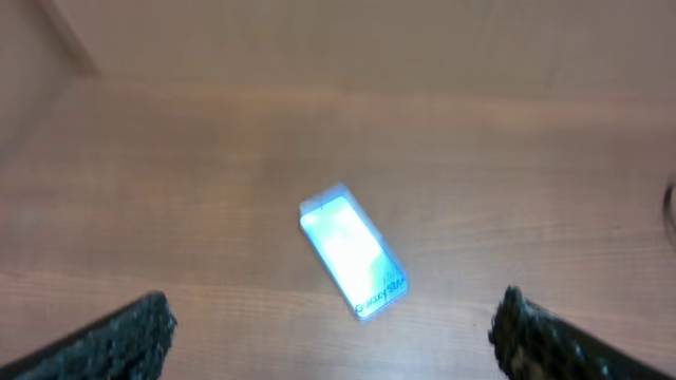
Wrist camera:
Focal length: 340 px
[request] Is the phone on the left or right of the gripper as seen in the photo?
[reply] Right.
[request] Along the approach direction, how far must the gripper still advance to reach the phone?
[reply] The phone: 11.6 inches.
